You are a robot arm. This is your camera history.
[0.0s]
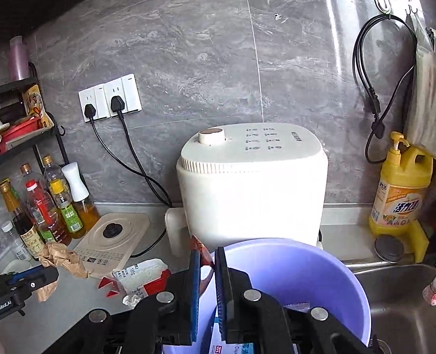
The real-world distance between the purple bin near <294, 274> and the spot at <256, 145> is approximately 0.169m.
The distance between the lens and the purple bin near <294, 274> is 0.236m.
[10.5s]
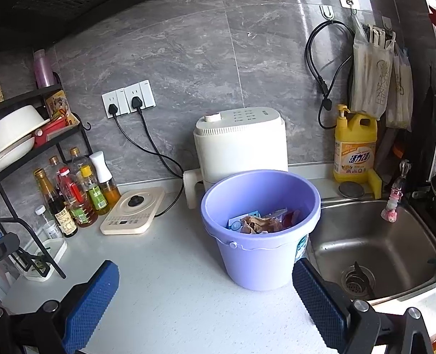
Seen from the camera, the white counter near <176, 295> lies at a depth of 0.382m.
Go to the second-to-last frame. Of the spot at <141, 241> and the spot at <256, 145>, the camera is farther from the spot at <141, 241>.
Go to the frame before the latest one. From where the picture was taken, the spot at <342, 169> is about 0.441m away.
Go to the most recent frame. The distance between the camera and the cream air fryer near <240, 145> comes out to 0.428m.
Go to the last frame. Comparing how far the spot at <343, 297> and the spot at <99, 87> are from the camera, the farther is the spot at <99, 87>.
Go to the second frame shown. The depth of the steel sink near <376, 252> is 0.529m.
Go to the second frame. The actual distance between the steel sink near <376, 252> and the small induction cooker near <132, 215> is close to 0.774m.
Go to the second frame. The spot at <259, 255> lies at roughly 0.292m from the camera.
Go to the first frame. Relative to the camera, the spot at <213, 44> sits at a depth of 0.378m.
